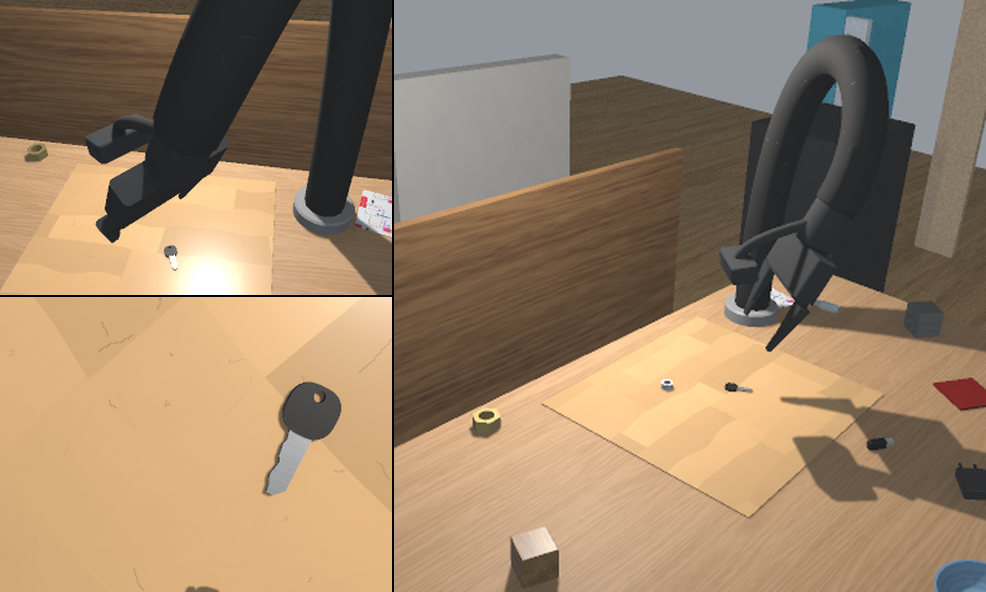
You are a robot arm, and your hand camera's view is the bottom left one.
Depth estimate for the spot at pixel column 118, row 332, please. Reply in plain English.
The spot at pixel column 118, row 332 has a depth from the camera of 7.7in.
At what distance from the camera does the key at pixel column 302, row 430 appear? Reply in plain English.
The depth of the key at pixel column 302, row 430 is 7.7in.
What's the distance from my viewpoint to the spot at pixel column 141, row 374? Reply in plain English.
Along the camera's viewing axis, the spot at pixel column 141, row 374 is 7.7in out.
